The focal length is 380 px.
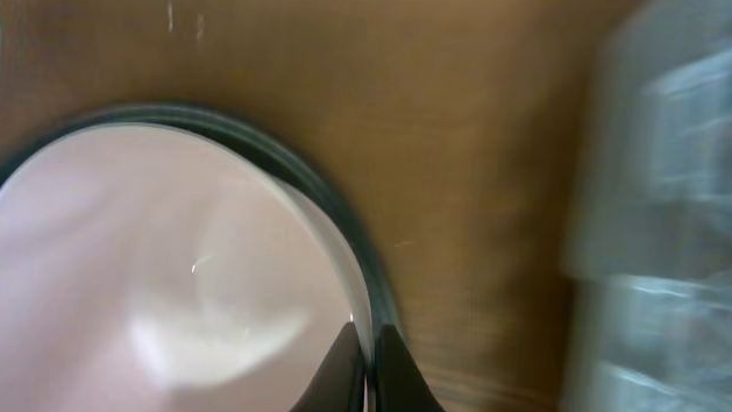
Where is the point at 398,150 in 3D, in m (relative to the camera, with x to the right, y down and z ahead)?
(0.021, -0.036, 0.244)

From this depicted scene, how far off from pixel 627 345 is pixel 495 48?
195 millimetres

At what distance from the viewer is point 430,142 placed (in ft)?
0.794

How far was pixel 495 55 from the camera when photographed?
0.242 m

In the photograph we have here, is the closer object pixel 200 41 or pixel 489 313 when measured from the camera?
pixel 489 313

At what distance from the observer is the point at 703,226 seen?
0.215m

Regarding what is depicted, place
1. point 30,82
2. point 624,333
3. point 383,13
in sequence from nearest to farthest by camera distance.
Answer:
point 624,333 → point 383,13 → point 30,82

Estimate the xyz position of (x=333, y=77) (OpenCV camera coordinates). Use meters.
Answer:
(-0.022, -0.087, 0.255)

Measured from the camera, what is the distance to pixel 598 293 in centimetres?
22.0

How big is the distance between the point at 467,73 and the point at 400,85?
43 mm

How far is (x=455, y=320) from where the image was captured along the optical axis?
228 millimetres

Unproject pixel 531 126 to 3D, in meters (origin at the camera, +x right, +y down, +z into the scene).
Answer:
(0.103, -0.050, 0.235)

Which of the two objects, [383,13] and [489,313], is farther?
[383,13]

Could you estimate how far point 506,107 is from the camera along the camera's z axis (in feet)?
0.781

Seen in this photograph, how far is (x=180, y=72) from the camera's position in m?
0.269

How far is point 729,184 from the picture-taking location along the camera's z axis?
0.699 ft

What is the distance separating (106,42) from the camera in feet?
0.919

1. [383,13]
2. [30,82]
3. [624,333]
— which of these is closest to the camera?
[624,333]

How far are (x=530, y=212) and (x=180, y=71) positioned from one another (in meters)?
0.257

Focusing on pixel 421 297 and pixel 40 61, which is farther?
pixel 40 61

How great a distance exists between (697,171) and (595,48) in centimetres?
9.4

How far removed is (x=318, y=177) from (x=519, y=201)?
0.127 metres

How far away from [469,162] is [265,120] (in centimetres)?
13.8
